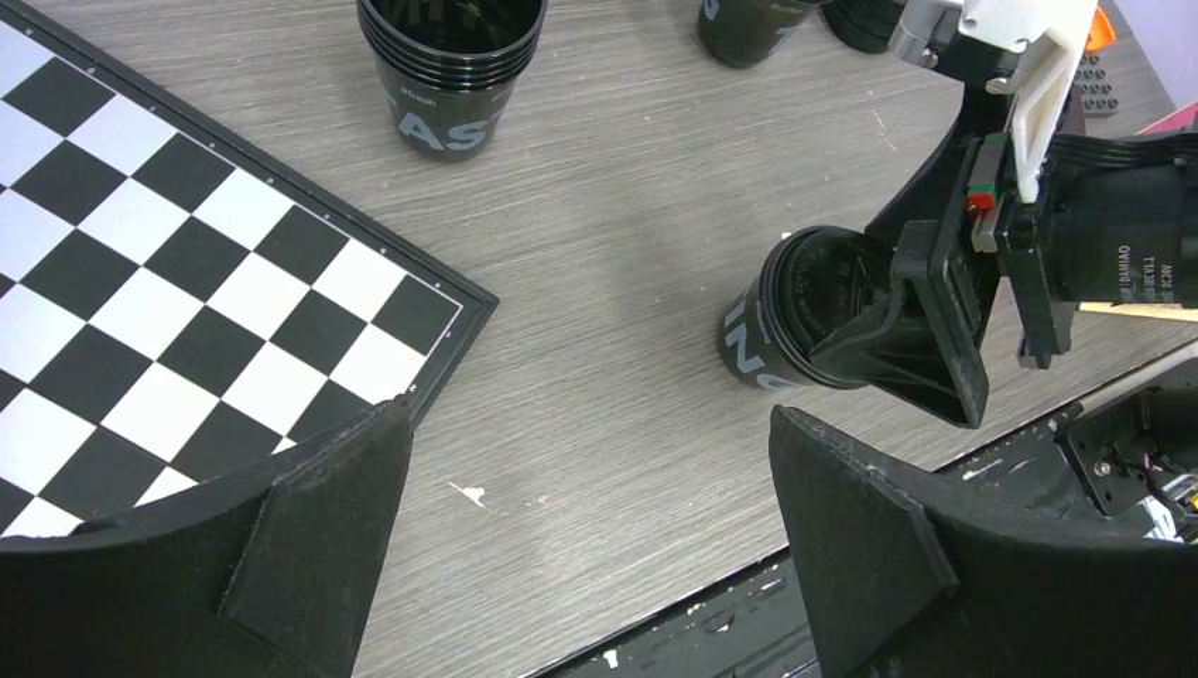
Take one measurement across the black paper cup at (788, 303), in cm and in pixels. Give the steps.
True size ≈ 8.0 cm
Opposite edges: (787, 237), (791, 385)
Size in pixels = sqrt((791 - 787)^2 + (385 - 237)^2) = 148 px
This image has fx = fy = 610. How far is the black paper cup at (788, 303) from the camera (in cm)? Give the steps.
Depth = focal length * true size / size in pixels = 610 * 8.0 / 148 = 33.0 cm
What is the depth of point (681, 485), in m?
0.373
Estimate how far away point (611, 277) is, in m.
0.396
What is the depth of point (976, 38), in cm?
16.9
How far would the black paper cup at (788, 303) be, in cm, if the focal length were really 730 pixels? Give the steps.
Depth = focal length * true size / size in pixels = 730 * 8.0 / 148 = 39.5 cm
